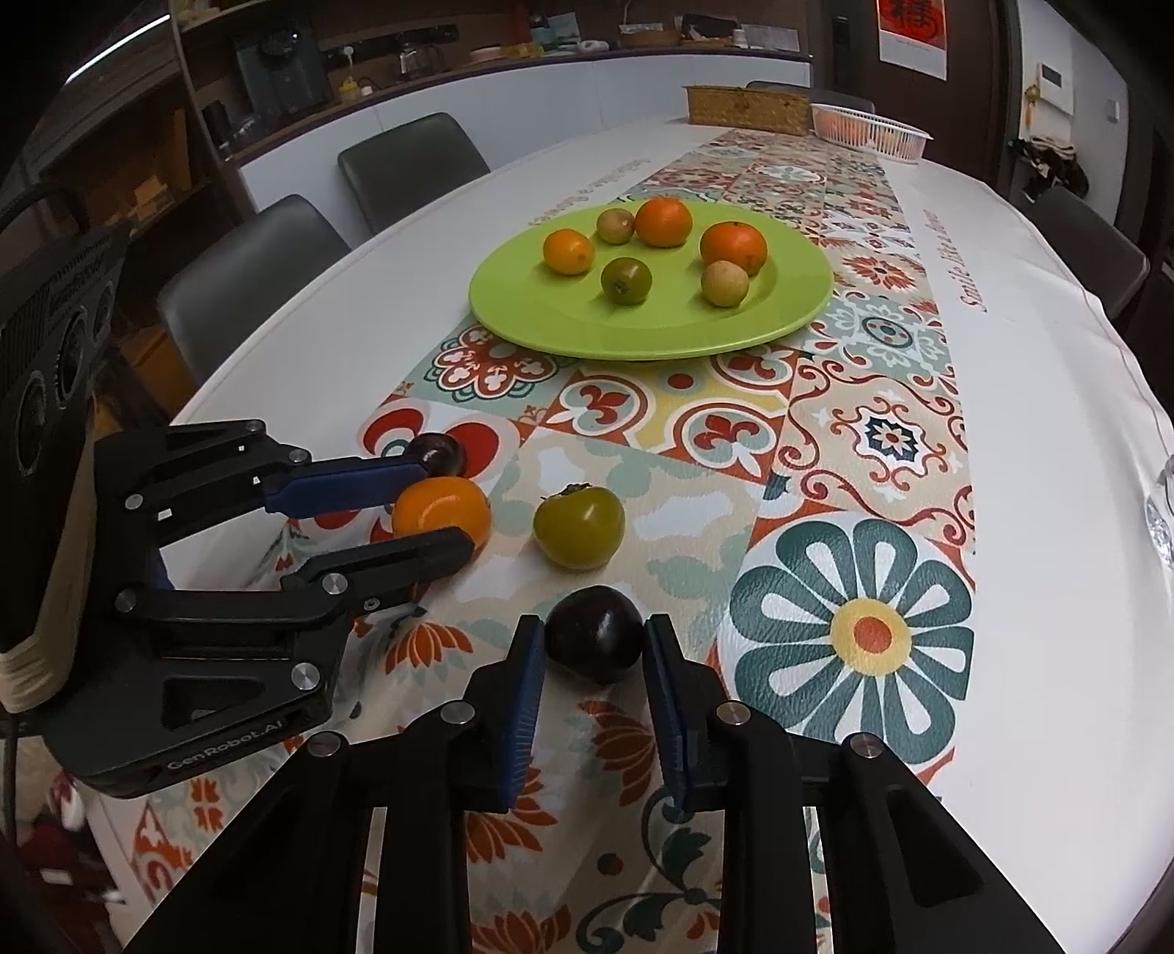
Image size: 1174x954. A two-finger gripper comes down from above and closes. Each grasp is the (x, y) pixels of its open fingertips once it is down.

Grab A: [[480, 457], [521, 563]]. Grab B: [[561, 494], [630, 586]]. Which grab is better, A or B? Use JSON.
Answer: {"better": "B", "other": "slips"}

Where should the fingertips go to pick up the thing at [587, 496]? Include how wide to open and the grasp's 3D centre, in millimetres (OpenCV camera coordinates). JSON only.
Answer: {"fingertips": [[553, 485], [630, 608]], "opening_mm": 56, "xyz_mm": [-2, 12, 151]}

